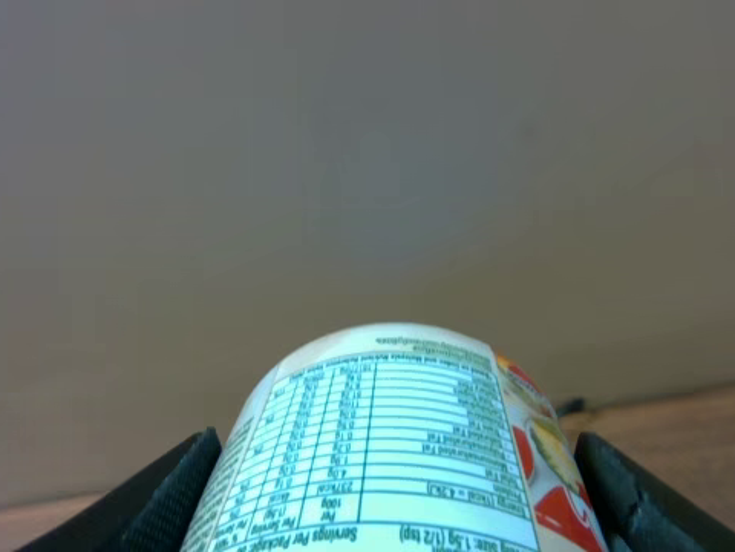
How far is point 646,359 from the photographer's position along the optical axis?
30.3 centimetres

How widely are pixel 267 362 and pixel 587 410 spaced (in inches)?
8.53

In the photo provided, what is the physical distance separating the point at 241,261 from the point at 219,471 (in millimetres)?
195

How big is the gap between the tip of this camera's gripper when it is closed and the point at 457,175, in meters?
0.167

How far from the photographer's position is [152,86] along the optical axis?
0.704 feet

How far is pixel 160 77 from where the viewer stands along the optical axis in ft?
0.697

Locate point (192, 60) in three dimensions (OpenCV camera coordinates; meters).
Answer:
(-0.072, -0.089, 0.208)

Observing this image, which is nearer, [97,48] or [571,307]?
[97,48]

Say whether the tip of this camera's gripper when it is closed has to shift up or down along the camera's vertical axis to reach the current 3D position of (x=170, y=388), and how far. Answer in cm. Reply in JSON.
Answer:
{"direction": "down", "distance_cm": 3.8}

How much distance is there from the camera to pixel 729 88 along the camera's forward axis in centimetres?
20.7

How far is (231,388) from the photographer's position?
32.5 cm

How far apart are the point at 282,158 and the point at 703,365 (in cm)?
28.7

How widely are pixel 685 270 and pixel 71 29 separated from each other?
31.4 centimetres

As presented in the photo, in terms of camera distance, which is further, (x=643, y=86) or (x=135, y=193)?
(x=135, y=193)

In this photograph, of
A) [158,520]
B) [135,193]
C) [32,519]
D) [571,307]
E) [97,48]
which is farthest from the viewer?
[32,519]

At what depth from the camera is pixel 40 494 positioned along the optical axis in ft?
1.311

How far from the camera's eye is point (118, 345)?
30.4 cm

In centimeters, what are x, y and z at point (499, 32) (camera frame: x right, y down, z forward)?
(5.4, -9.9, 19.8)

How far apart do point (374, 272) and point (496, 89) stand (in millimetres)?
110

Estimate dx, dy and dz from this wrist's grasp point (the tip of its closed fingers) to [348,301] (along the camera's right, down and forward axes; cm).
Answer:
(-1.5, -2.0, 18.7)

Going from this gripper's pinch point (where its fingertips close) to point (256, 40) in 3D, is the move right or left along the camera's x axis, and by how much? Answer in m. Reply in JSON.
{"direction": "left", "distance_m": 0.050}

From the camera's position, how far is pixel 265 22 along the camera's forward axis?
19.9 centimetres

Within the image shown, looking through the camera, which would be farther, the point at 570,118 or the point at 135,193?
the point at 135,193

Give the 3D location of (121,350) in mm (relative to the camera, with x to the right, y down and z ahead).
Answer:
(-147, 45, 306)

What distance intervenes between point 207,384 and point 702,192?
302mm

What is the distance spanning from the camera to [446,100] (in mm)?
215

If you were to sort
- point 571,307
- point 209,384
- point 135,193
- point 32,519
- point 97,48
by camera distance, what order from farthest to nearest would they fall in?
point 32,519, point 209,384, point 571,307, point 135,193, point 97,48
